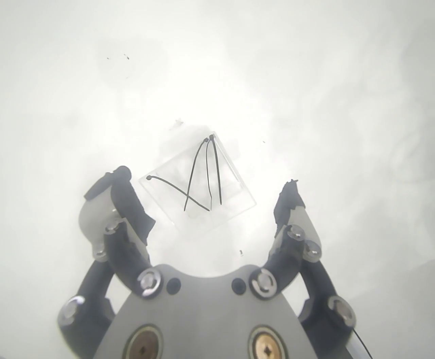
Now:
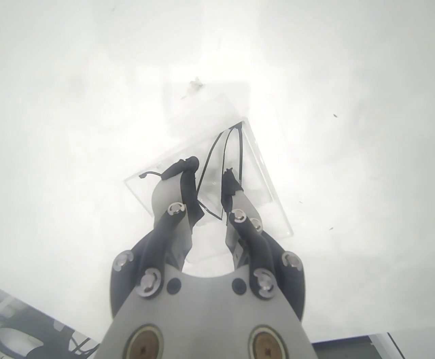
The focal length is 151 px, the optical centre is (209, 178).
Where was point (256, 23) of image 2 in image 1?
[213, 91]
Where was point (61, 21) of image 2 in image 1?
[88, 80]
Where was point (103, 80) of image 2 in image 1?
[114, 116]
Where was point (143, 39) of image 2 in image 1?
[145, 94]
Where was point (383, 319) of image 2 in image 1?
hidden
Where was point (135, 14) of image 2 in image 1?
[140, 81]
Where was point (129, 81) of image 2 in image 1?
[133, 118]
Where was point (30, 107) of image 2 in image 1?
[48, 133]
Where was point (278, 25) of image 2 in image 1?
[226, 93]
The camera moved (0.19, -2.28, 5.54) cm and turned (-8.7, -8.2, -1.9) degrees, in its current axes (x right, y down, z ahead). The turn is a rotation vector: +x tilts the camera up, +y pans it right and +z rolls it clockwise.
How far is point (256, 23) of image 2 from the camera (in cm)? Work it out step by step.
Same point in image 1: (213, 91)
Lens distortion: small
Without the rotation = (213, 91) rotated by (8.7, 8.2, 1.9) degrees = (240, 56)
Shift in y = 56 - 23 = 33 px
Pixels from centre = 56 - 178 = -122 px
Depth = (focal length * move down - pixels from centre * move ahead) / shift = (151 * (-2.28) - (-122) * 5.54) / 33 = (-344.28 - (-675.88)) / 33 = 331.6 / 33 = 10.0 cm
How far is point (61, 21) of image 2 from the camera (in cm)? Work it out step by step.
Same point in image 1: (88, 80)
Lens distortion: small
Without the rotation = (88, 80) rotated by (8.7, 8.2, 1.9) degrees = (112, 52)
Shift in x = 112 - 61 = 51 px
Pixels from centre = 112 - 209 = -97 px
Depth = (focal length * move right - pixels from centre * move ahead) / shift = (151 * 0.19 - (-97) * 5.54) / 51 = (28.69 - (-537.38)) / 51 = 566.07 / 51 = 11.1 cm
